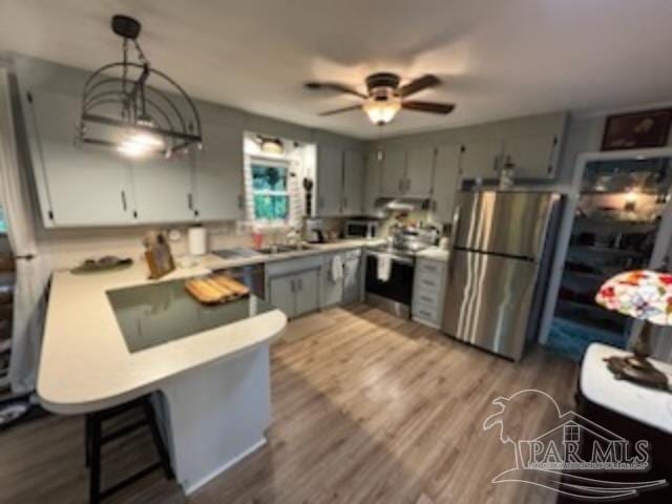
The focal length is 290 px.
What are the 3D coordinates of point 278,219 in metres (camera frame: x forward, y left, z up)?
(3.85, 0.76, 0.43)

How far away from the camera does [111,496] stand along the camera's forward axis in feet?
4.86

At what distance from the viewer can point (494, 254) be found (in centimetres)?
283

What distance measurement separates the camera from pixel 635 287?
4.07 feet

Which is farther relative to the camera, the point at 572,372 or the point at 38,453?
the point at 572,372

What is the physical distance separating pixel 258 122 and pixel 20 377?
293 cm

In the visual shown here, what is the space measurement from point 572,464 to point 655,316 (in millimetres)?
803

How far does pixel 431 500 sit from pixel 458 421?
661 mm

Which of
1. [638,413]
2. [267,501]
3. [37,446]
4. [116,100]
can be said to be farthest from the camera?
[116,100]

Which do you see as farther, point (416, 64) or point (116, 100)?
point (116, 100)

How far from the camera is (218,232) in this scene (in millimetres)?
3213

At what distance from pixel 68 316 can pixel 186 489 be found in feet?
3.52

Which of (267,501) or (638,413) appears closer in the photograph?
(638,413)

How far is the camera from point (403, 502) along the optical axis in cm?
150

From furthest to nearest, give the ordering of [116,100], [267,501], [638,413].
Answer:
[116,100]
[267,501]
[638,413]

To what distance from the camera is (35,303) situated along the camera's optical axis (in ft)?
6.97

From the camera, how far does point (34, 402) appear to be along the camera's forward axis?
207 centimetres

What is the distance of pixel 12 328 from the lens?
7.01 ft

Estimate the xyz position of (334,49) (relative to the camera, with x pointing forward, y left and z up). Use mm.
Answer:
(1657, 9, 1159)

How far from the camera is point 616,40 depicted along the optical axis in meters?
1.46

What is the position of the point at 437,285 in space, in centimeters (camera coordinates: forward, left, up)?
(336, -118, -38)

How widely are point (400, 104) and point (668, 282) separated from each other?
1.66 meters

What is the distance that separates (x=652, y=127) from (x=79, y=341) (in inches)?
166
